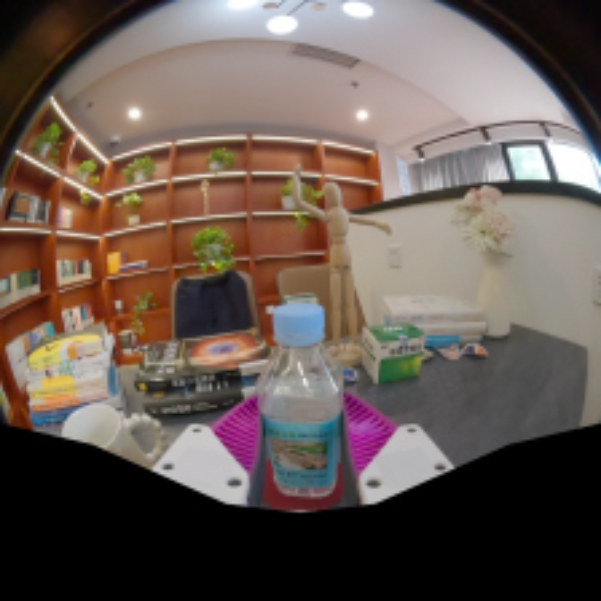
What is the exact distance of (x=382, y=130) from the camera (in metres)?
2.115

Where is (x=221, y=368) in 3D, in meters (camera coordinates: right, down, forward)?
(-0.119, 0.103, 0.322)

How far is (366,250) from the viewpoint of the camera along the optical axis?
46.24 inches

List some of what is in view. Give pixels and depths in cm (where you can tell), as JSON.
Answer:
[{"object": "pale figurine", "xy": [336, 224], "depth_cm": 38.0}, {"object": "green box", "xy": [395, 347], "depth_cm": 32.6}, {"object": "window", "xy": [505, 165]}, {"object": "bright printed box", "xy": [60, 363]}, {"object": "black case", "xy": [218, 312], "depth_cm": 91.2}, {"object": "dark worktop", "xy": [470, 390], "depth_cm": 26.0}]

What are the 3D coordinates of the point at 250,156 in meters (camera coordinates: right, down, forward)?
(-0.518, -1.440, 2.019)

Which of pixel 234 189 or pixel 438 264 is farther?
pixel 234 189

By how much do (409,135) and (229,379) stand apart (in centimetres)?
318.4

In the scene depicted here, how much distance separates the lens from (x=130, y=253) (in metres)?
1.889

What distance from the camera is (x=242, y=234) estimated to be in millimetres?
2250

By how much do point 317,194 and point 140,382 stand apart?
7.538 ft

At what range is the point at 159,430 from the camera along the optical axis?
17.9 centimetres

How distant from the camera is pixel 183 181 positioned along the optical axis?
1.878 meters

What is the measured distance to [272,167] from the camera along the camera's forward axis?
2.231 metres

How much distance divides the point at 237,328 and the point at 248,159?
1.907 meters

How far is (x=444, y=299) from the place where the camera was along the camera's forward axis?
523 mm

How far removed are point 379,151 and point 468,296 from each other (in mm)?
2653

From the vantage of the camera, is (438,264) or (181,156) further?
(181,156)

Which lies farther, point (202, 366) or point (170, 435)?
point (202, 366)
